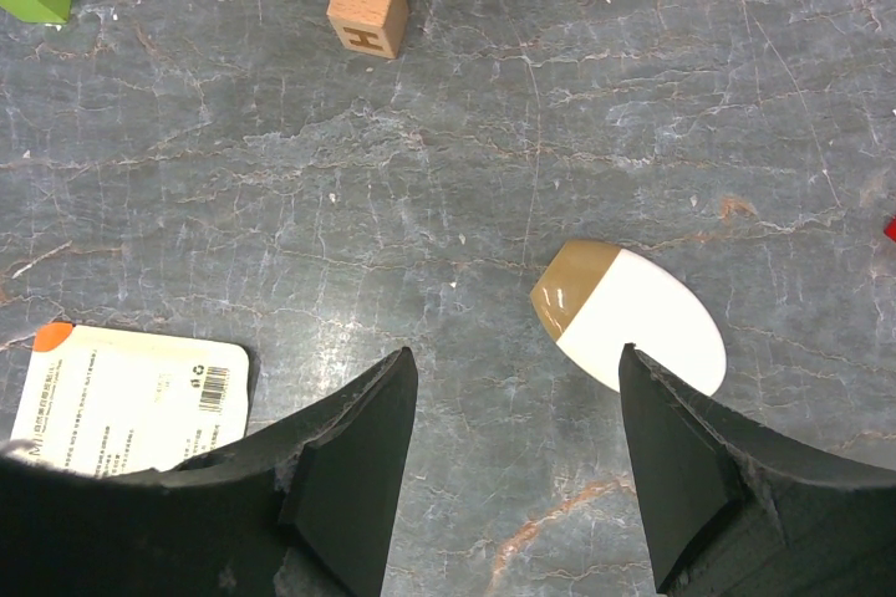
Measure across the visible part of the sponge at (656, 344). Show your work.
Real span: about 9.9 cm
Edge pixels: (550, 264), (716, 389)
Span in pixels = sqrt((716 - 550)^2 + (389 - 264)^2) = 208 px
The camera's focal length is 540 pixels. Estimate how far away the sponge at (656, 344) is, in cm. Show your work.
Depth = focal length * real span / span in pixels = 540 * 9.9 / 208 = 25.7 cm
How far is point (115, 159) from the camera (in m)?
0.29
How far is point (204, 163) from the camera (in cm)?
28.7
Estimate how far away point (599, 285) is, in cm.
25.2
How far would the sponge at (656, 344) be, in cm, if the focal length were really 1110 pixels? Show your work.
Depth = focal length * real span / span in pixels = 1110 * 9.9 / 208 = 52.8 cm
